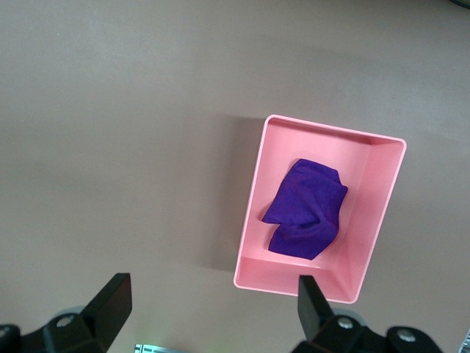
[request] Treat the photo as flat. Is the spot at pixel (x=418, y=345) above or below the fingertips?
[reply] Below
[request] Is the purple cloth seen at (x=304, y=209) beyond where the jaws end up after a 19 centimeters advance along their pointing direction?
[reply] Yes
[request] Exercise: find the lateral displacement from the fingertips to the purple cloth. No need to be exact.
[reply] 15 centimeters right
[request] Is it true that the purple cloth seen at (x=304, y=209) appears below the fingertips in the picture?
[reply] No
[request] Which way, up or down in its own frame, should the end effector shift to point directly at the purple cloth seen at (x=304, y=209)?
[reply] Down
